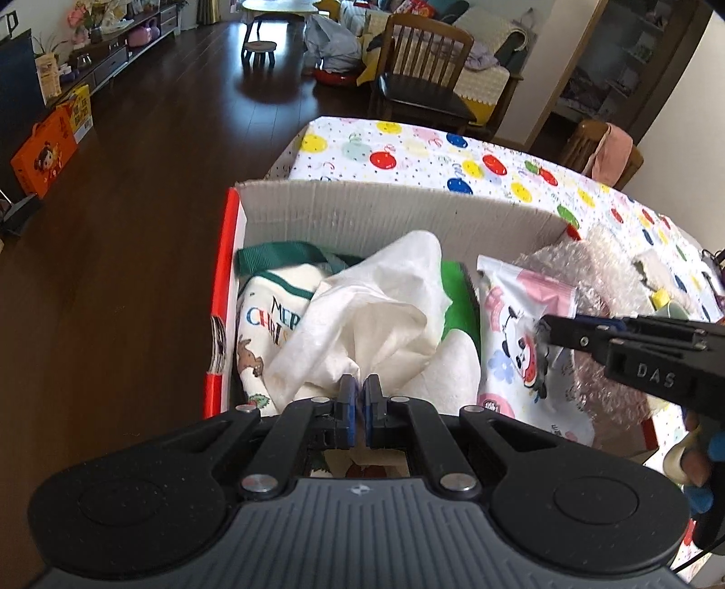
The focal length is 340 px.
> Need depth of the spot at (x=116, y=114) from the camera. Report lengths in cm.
153.1 cm.
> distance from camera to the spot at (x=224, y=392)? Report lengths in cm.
13.8 cm.
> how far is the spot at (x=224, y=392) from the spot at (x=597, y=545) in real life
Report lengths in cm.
14.3 cm.
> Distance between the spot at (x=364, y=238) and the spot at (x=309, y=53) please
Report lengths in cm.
246.5 cm.
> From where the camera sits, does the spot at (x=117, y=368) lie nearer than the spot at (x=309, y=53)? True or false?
True.
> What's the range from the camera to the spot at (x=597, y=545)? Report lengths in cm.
3.3 cm.
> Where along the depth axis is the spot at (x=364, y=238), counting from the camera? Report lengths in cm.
24.8 cm.
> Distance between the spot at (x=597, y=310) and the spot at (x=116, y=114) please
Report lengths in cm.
251.4 cm.
